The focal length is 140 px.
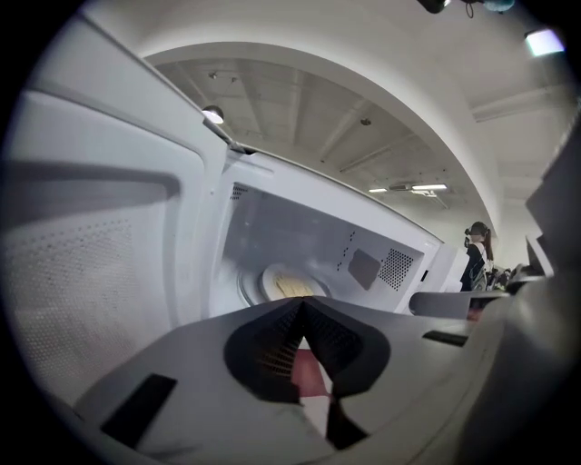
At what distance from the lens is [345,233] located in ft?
1.35

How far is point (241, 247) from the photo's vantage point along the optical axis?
32.0cm

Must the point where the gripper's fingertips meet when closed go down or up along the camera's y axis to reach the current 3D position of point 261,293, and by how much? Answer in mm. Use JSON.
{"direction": "down", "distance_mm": 63}

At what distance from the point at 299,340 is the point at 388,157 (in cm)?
381.9

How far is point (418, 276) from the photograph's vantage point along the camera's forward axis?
0.576 feet

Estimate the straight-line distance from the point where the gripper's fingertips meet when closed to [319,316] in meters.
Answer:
0.03

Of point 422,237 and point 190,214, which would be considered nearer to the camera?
point 190,214

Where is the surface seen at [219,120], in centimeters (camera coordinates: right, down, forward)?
(-146.1, -199.7, 192.5)

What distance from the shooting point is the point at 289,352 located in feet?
0.27

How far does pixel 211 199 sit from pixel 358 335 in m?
0.13

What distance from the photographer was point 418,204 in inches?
141.57

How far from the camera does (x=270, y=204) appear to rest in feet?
1.18

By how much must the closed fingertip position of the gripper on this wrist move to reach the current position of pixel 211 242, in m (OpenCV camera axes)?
(-0.089, -0.041, 0.004)

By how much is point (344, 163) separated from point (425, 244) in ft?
14.52

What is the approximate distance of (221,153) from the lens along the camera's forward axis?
8.3 centimetres

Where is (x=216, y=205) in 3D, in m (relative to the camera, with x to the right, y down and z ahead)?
(-0.071, -0.020, 0.108)

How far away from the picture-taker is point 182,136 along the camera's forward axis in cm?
4.6

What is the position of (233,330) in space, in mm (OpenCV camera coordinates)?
(-32, 51, 55)

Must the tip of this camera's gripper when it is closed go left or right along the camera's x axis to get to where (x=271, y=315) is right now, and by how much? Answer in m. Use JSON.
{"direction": "left", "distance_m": 0.024}

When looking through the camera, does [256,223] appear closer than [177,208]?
No

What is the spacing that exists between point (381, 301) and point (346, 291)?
0.11 metres

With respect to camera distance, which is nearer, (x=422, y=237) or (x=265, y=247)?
(x=422, y=237)

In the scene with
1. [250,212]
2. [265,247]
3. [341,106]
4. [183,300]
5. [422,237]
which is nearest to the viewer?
[183,300]

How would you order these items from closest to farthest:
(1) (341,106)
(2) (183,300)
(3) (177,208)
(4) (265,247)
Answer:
(3) (177,208) → (2) (183,300) → (4) (265,247) → (1) (341,106)

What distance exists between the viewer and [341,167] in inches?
164.39

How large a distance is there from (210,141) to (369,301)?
329mm

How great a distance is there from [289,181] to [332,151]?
4155mm
